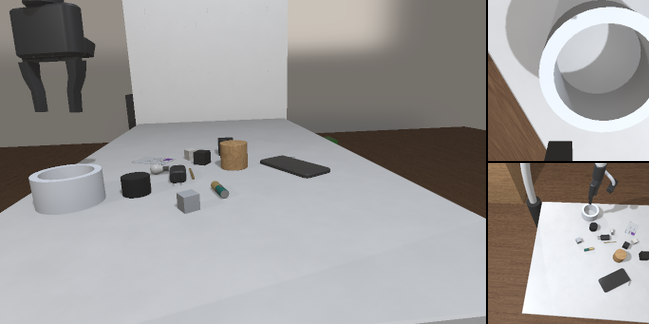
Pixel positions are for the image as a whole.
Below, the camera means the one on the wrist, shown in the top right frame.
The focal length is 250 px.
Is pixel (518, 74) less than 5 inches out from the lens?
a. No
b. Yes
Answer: a
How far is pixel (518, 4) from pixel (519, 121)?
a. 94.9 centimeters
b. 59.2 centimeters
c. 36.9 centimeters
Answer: a
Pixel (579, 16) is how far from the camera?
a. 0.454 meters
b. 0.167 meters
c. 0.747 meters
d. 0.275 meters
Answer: b
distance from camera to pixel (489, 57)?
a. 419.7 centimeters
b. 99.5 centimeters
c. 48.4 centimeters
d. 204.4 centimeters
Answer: b
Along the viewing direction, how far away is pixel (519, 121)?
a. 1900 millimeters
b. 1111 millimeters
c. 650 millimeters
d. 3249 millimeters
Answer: b
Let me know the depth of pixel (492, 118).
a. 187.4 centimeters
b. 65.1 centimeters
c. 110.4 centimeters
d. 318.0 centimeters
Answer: c
